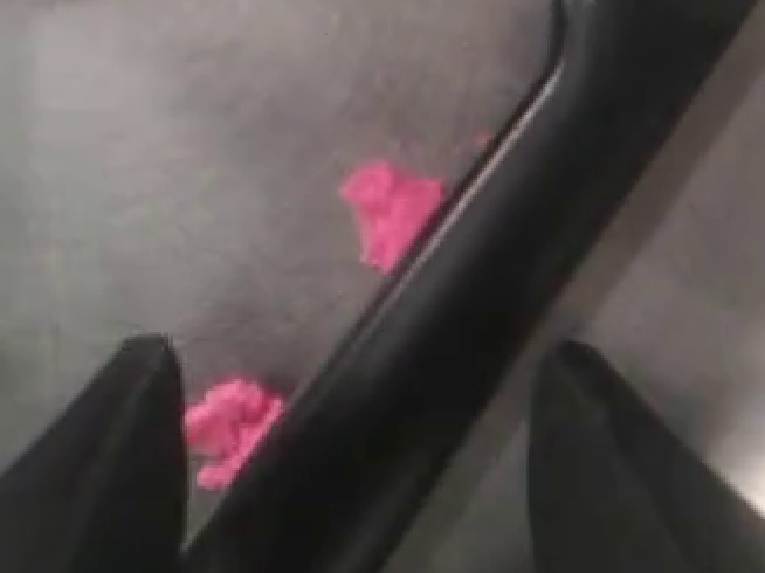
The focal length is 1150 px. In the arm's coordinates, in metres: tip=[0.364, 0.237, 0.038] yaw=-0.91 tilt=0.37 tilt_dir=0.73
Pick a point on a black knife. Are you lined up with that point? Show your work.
Black knife: pixel (553, 169)
Spot straight below the gripper: (377, 503)
Error right in the image ≈ 0.018 m
Error up in the image ≈ 0.036 m
Image right, in the arm's axes = (cos(yaw), sin(yaw)) = (cos(-0.91), sin(-0.91)) = (0.614, -0.790)
Image up, in the arm's axes = (-sin(yaw), cos(yaw)) = (0.790, 0.614)
Move = error right * image right + error up * image up = 0.018 * (0.614, -0.790) + 0.036 * (0.790, 0.614) = (0.039, 0.008) m
New position = tip + move = (0.364, 0.237) + (0.039, 0.008) = (0.403, 0.245) m
Length of the move = sqrt(0.039^2 + 0.008^2) = 0.040 m
Lined up (within 0.02 m)? 0.040 >= 0.02, so no
